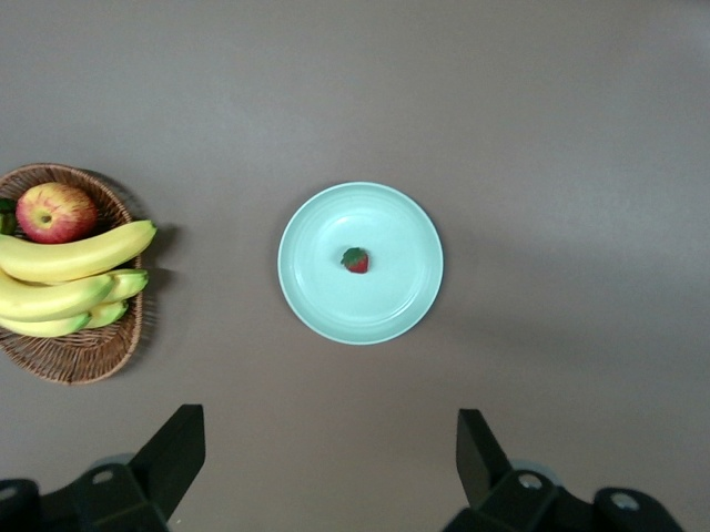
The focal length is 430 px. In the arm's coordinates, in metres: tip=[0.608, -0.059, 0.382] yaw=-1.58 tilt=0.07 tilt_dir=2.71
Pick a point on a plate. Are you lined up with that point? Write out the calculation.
Plate: at (371, 307)
Spot straight below the gripper: (359, 274)
Error right in the image ≈ 0.014 m
Error up in the image ≈ -0.042 m
Image right, in the arm's axes = (cos(yaw), sin(yaw)) = (cos(-1.58), sin(-1.58)) = (-0.009, -1.000)
Image up, in the arm's axes = (-sin(yaw), cos(yaw)) = (1.000, -0.009)
Move = error right × image right + error up × image up = 0.014 × (-0.009, -1.000) + (-0.042) × (1.000, -0.009) = (-0.042, -0.014) m
Goal = tip + move = (0.608, -0.059) + (-0.042, -0.014) = (0.566, -0.073) m
Length of the move = √((-0.042)² + (-0.014)²) = 0.044 m
Lined up (within 0.02 m)? 0.044 ≥ 0.02, so no
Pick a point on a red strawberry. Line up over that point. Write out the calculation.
Red strawberry: at (356, 259)
Spot straight below the gripper: (359, 274)
Error right in the image ≈ -0.002 m
Error up in the image ≈ 0.021 m
Image right, in the arm's axes = (cos(yaw), sin(yaw)) = (cos(-1.58), sin(-1.58)) = (-0.009, -1.000)
Image up, in the arm's axes = (-sin(yaw), cos(yaw)) = (1.000, -0.009)
Move = error right × image right + error up × image up = -0.002 × (-0.009, -1.000) + 0.021 × (1.000, -0.009) = (0.021, 0.002) m
Goal = tip + move = (0.608, -0.059) + (0.021, 0.002) = (0.629, -0.057) m
Length of the move = √(0.021² + 0.002²) = 0.021 m
Lined up before the move (within 0.02 m)? 0.021 ≥ 0.02, so no
